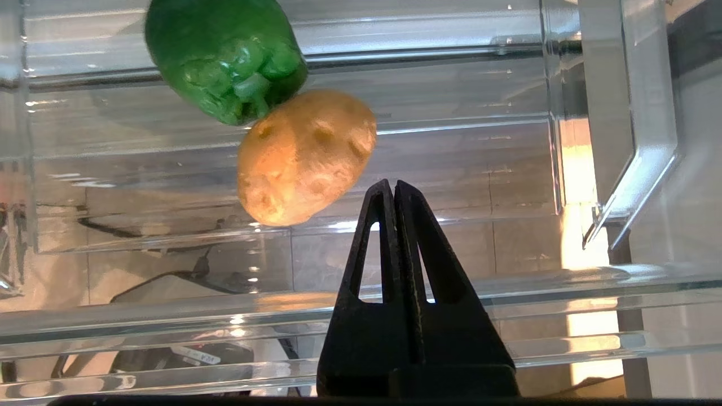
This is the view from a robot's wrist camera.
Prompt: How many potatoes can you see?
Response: You can see one potato.

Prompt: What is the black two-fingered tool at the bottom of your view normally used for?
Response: Gripping and picking up objects

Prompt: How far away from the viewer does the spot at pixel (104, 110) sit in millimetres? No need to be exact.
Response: 288 millimeters.

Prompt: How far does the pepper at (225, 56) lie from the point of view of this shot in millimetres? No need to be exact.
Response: 181 millimeters.

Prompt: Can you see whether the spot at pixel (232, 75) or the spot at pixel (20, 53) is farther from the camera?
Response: The spot at pixel (20, 53).

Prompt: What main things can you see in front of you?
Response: A green pepper, a potato and clear plastic surfaces

